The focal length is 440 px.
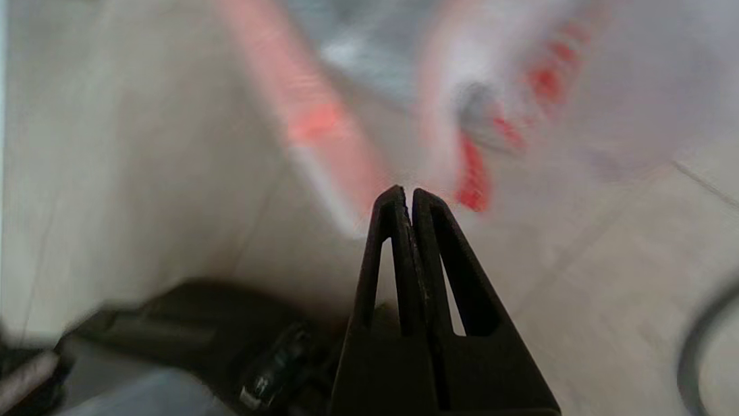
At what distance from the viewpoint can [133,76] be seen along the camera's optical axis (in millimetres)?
571

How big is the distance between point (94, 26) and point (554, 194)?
23.59 inches

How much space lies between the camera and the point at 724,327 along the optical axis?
0.40 m

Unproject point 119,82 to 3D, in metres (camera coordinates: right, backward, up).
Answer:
(-0.331, -0.581, 0.165)

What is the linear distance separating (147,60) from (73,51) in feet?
0.42

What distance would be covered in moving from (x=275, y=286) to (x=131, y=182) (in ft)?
0.85

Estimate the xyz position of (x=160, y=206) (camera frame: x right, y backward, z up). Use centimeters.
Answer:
(-29.2, -61.2, 0.2)

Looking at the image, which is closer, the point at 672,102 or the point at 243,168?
the point at 672,102

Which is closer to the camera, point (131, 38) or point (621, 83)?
point (621, 83)

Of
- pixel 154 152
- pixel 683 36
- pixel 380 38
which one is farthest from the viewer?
pixel 154 152

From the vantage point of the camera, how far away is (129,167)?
0.61m

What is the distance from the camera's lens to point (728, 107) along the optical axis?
1.153 ft

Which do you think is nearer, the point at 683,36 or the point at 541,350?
the point at 683,36

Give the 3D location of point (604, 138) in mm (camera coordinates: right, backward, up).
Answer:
(211, -389, 63)

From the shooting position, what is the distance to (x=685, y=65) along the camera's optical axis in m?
0.35

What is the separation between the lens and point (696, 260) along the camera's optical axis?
389mm

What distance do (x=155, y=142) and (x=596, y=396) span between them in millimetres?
619

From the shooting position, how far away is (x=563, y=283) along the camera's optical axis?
1.439 feet

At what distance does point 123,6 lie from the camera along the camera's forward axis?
1.800 ft

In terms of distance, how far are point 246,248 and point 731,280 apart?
20.64 inches

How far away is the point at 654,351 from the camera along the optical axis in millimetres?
425

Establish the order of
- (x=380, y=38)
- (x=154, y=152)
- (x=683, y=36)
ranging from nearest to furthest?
1. (x=683, y=36)
2. (x=380, y=38)
3. (x=154, y=152)

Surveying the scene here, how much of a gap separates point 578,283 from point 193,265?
0.49 metres
